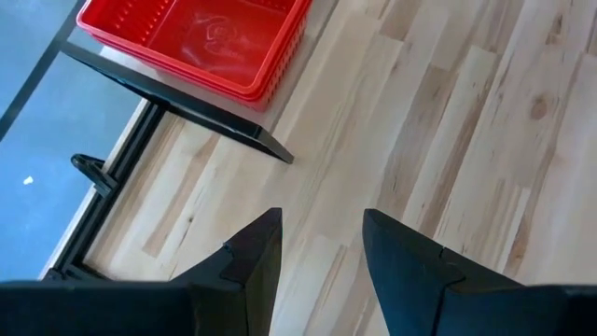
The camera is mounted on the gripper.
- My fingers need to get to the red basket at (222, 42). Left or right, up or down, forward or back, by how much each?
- 3.3 inches to the left, 2.8 inches up and 8.3 inches forward
